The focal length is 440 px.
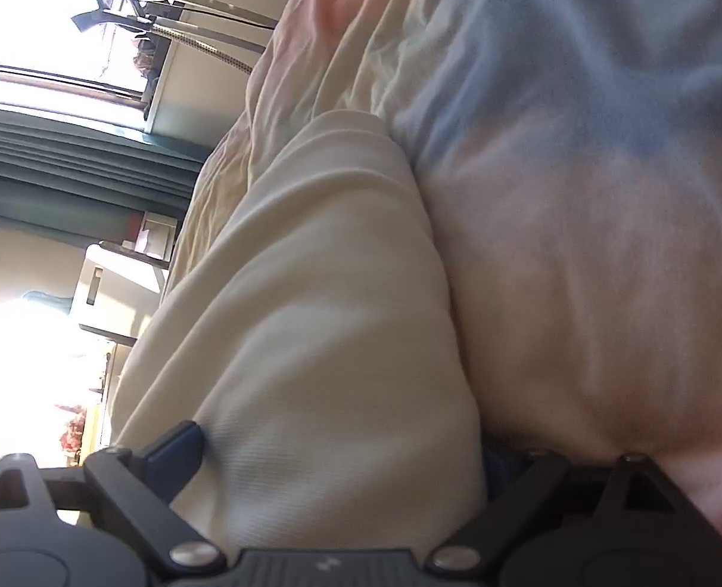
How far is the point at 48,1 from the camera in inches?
46.72

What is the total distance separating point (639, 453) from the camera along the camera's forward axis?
8.9 centimetres

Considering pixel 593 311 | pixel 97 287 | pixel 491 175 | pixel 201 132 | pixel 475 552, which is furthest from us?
pixel 201 132

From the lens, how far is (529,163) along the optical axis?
5.00 inches

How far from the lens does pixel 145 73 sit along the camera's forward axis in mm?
1629

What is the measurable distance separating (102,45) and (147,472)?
2.044 m

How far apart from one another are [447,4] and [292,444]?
8.35 inches

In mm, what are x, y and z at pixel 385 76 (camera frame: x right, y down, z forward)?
(17, -129, 244)

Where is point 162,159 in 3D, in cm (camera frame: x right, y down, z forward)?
(-81.4, -57.2, 167.3)

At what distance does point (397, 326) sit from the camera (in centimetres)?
11.4

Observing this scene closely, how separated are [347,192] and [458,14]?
0.119 metres

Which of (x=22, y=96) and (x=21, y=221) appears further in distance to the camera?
(x=21, y=221)

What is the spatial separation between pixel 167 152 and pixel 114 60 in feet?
1.730

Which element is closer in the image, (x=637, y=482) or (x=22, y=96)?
(x=637, y=482)

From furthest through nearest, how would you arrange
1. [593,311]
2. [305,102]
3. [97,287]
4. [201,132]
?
[201,132], [97,287], [305,102], [593,311]

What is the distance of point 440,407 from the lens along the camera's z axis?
0.340 ft

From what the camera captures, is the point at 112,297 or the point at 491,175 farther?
the point at 112,297

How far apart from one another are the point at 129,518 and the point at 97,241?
2.283 meters

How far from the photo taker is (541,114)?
12.6 cm

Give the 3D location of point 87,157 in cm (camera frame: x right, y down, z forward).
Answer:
(-113.9, -60.0, 157.0)

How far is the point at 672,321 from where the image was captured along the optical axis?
85 mm

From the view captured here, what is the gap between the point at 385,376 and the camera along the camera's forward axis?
106mm

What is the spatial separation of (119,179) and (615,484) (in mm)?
2038
